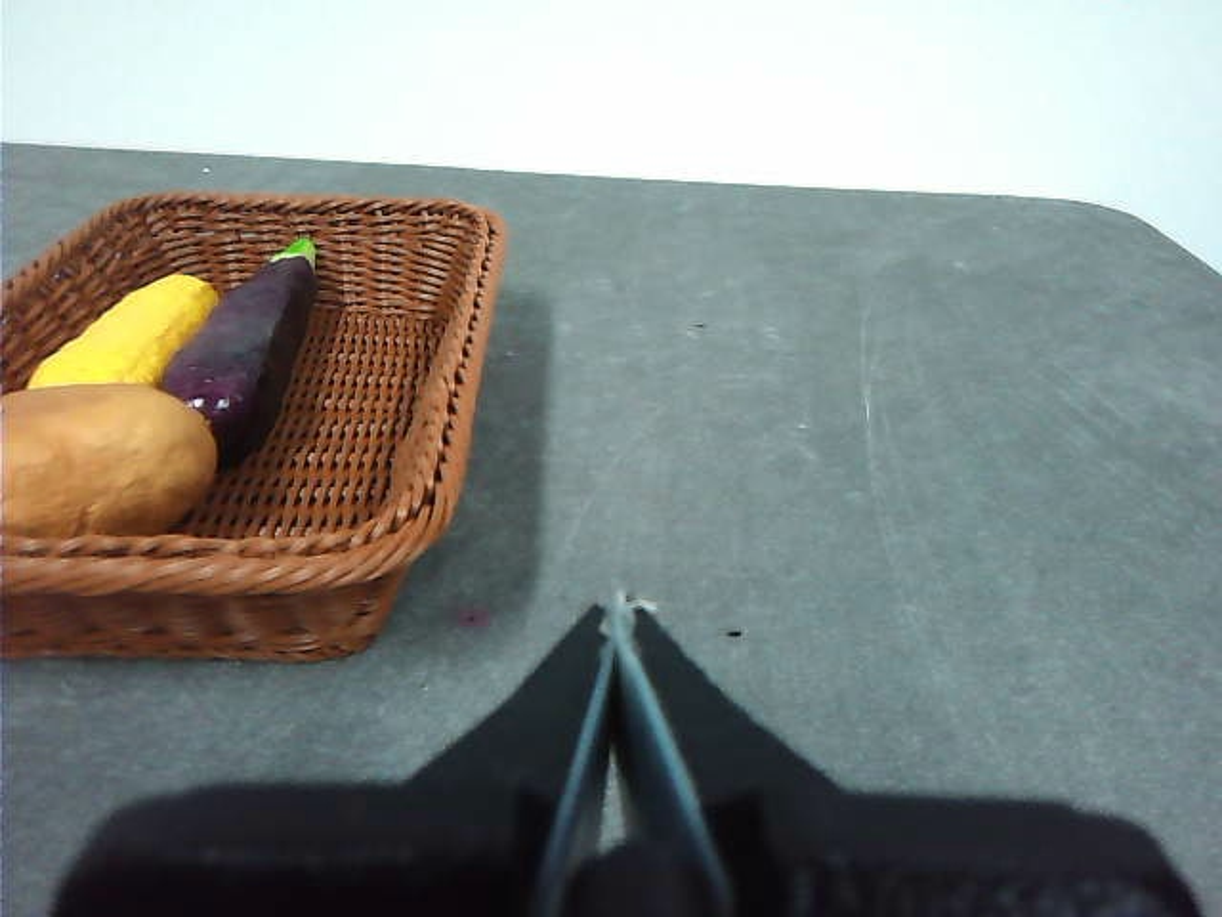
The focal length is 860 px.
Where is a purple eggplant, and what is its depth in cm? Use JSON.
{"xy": [231, 371], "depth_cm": 32.0}
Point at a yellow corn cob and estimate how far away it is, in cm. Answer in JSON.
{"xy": [128, 344], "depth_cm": 32.9}
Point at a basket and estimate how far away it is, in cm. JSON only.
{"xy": [287, 568], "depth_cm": 21.7}
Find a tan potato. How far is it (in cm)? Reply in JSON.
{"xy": [104, 459], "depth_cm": 25.3}
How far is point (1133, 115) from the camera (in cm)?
66.7
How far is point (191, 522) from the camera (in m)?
0.313
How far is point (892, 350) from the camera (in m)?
0.474
